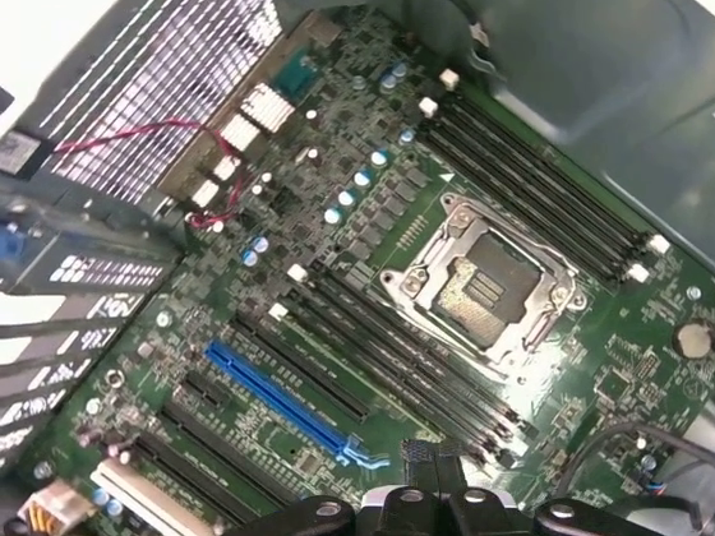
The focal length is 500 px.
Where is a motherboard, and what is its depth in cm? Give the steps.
Location: (418, 275)
Endpoints: (186, 242), (558, 475)
Size in pixels = sqrt((558 - 186)**2 + (475 - 242)**2) = 439 px
Physical size ~ 24.6 cm
Distance from the camera = focal length * physical size / size in pixels = 500 * 24.6 / 439 = 28.0 cm
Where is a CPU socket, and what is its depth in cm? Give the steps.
Location: (487, 290)
Endpoints: (426, 245), (547, 331)
Size in pixels = sqrt((547 - 426)**2 + (331 - 245)**2) = 148 px
Physical size ~ 8.3 cm
Distance from the camera = focal length * physical size / size in pixels = 500 * 8.3 / 148 = 28.0 cm
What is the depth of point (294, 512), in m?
0.09
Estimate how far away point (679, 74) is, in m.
0.19
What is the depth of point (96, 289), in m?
0.21
